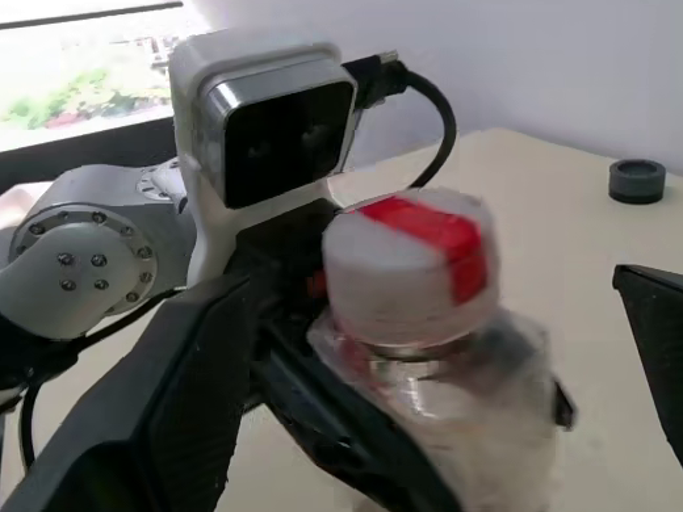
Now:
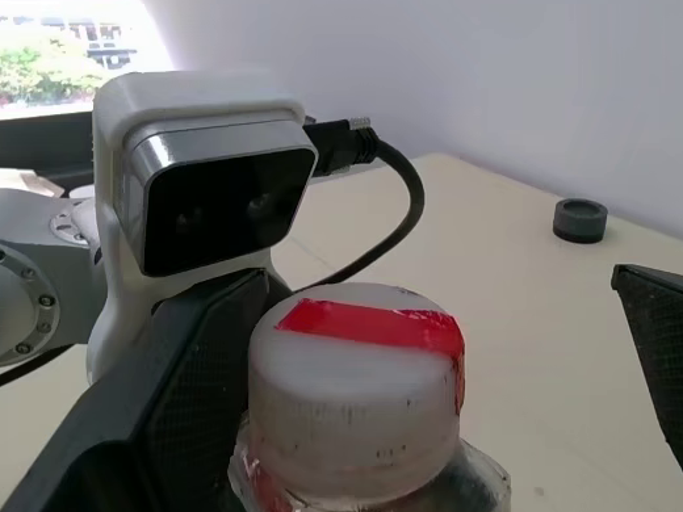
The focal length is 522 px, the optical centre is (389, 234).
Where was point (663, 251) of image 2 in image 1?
out of view
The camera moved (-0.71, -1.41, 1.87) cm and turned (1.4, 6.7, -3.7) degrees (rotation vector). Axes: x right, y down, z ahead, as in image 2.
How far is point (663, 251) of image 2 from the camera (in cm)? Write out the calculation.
Match in image 1: out of view, so can't triangulate
Estimated depth ≈ 59.1 cm
